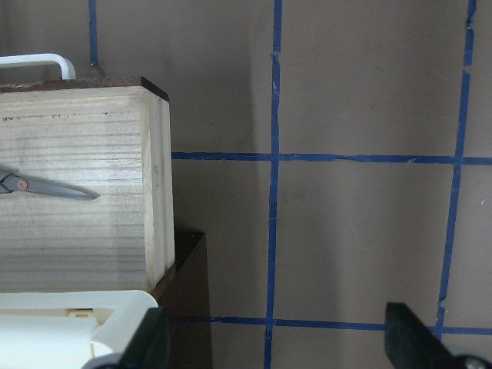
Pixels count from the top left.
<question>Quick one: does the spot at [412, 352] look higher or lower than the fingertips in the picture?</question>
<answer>lower</answer>
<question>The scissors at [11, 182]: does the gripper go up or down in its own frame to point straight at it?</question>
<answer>up</answer>
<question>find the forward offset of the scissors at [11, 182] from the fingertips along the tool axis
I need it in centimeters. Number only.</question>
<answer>23.1</answer>
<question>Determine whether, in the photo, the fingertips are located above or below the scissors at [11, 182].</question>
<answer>below</answer>
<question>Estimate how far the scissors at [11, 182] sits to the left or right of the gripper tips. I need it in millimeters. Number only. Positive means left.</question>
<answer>269</answer>
